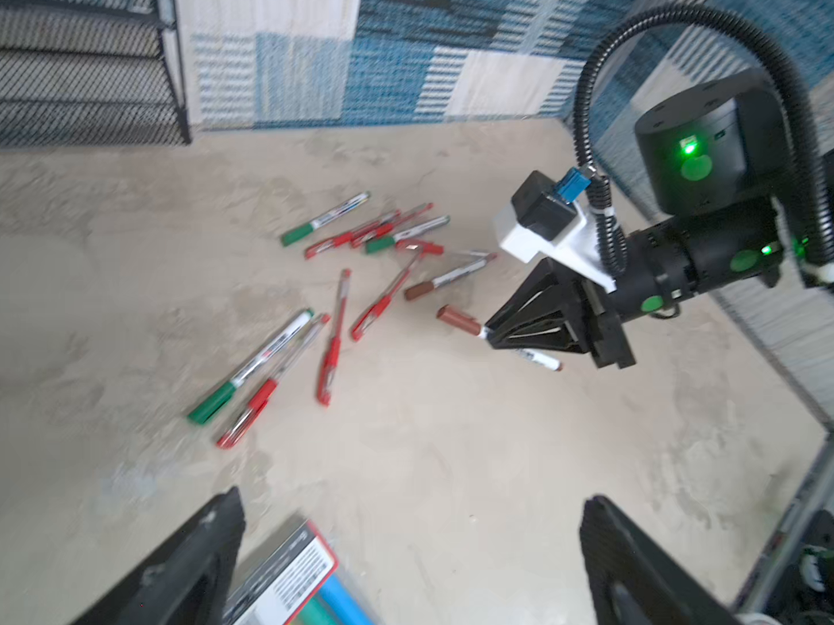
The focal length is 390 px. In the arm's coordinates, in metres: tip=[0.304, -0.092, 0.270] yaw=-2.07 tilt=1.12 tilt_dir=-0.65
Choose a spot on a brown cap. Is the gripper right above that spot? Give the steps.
Brown cap: at (450, 318)
Where the gripper would land: (307, 574)
Error right in the picture ≈ 0.110 m
Error up in the picture ≈ 0.202 m
Picture right, in the arm's axes = (cos(yaw), sin(yaw)) = (cos(-2.07), sin(-2.07)) = (-0.479, -0.878)
Picture up, in the arm's axes = (-sin(yaw), cos(yaw)) = (0.878, -0.479)
Move = error right * picture right + error up * picture up = 0.110 * (-0.479, -0.878) + 0.202 * (0.878, -0.479) = (0.125, -0.193) m
Goal = tip + move = (0.304, -0.092) + (0.125, -0.193) = (0.429, -0.285) m
Distance to move = sqrt(0.125^2 + (-0.193)^2) = 0.230 m
Lined up (within 0.02 m)? 0.230 >= 0.02, so no
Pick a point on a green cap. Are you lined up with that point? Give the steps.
Green cap: at (200, 414)
Where the gripper would land: (307, 574)
Error right in the picture ≈ -0.100 m
Error up in the picture ≈ 0.102 m
Picture right, in the arm's axes = (cos(yaw), sin(yaw)) = (cos(-2.07), sin(-2.07)) = (-0.479, -0.878)
Picture up, in the arm's axes = (-sin(yaw), cos(yaw)) = (0.878, -0.479)
Move = error right * picture right + error up * picture up = -0.100 * (-0.479, -0.878) + 0.102 * (0.878, -0.479) = (0.137, 0.039) m
Goal = tip + move = (0.304, -0.092) + (0.137, 0.039) = (0.441, -0.053) m
Distance to move = sqrt(0.137^2 + 0.039^2) = 0.142 m
Lined up (within 0.02 m)? 0.142 >= 0.02, so no
